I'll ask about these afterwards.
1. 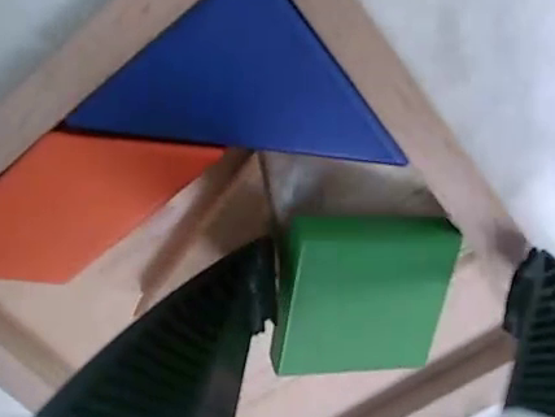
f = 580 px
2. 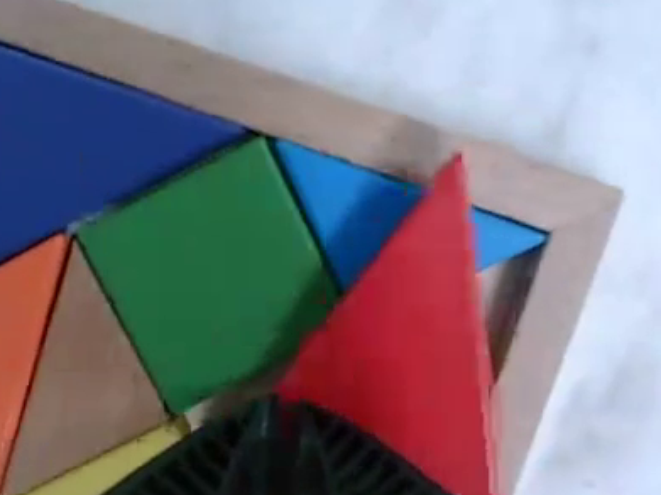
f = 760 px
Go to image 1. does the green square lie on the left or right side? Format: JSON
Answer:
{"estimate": "right"}
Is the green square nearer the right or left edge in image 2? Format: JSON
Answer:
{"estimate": "left"}
